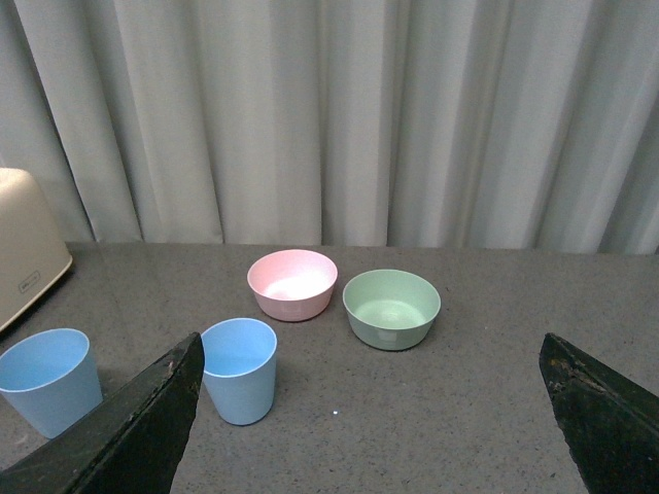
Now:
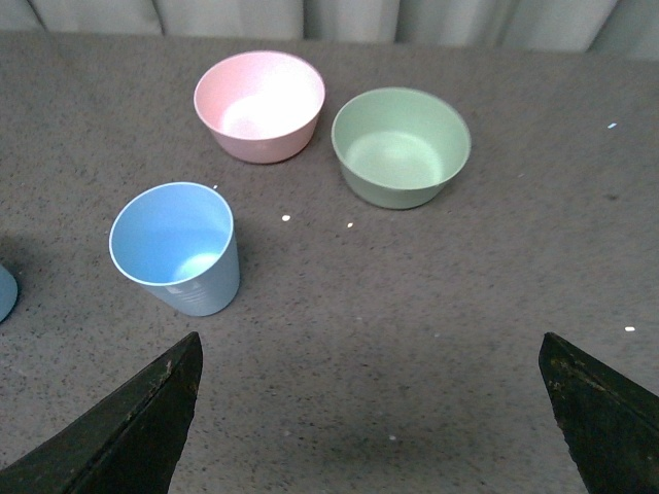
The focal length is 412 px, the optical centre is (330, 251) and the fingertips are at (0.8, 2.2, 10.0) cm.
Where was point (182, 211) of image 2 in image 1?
[238, 341]
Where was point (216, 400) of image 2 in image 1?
[251, 491]
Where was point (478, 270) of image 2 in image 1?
[459, 392]
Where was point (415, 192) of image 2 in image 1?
[405, 334]
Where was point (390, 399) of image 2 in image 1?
[394, 491]
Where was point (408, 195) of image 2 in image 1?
[400, 336]
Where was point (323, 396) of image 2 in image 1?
[339, 488]
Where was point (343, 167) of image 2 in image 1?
[350, 317]
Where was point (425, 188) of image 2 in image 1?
[410, 329]
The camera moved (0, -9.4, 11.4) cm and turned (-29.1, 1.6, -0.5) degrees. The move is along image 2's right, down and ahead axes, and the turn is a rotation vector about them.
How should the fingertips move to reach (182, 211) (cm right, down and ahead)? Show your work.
Match in image 1: (238, 341)
Lens distortion: small
Corrected for the turn = (238, 341) rotated by (29.1, -1.6, 0.5) degrees = (224, 126)
Parallax in y = 126 − 211 = -85 px
Pixels from centre = 126 − 251 = -125 px
Depth = (focal length × move down − pixels from centre × move ahead) ÷ parallax = (412 × (-9.4) − (-125) × 11.4) ÷ (-85) = (-3872.8 − (-1425)) ÷ (-85) = -2447.8 ÷ (-85) = 28.8 cm
Right of the camera = (x − centre x) × depth ÷ focal length = (182 − 330) × 28.8 ÷ 412 = -10.3 cm
Down from the camera = (y − centre y) × depth ÷ focal length = (211 − 251) × 28.8 ÷ 412 = -2.8 cm
Offset = (right, down, depth) − fingertips = (-10.3, -2.8, 28.8) − (0.8, 2.2, 10.0) = (-11.1, -5.0, 18.8) cm
Would closing now pinch that exact spot? no
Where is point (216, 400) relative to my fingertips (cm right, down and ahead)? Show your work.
Match in image 1: (251, 491)
Lens distortion: small
Corrected for the turn = (251, 491) rotated by (29.1, -1.6, 0.5) degrees = (249, 259)
Parallax in y = 259 − 400 = -141 px
Pixels from centre = 259 − 251 = 8 px
Depth = (focal length × move down − pixels from centre × move ahead) ÷ parallax = (412 × (-9.4) − 8 × 11.4) ÷ (-141) = (-3872.8 − 91.2) ÷ (-141) = -3964 ÷ (-141) = 28.1 cm
Right of the camera = (x − centre x) × depth ÷ focal length = (216 − 330) × 28.1 ÷ 412 = -7.8 cm
Down from the camera = (y − centre y) × depth ÷ focal length = (400 − 251) × 28.1 ÷ 412 = 10.2 cm
Offset = (right, down, depth) − fingertips = (-7.8, 10.2, 28.1) − (0.8, 2.2, 10.0) = (-8.6, 8.0, 18.1) cm
Would closing now pinch that exact spot? no
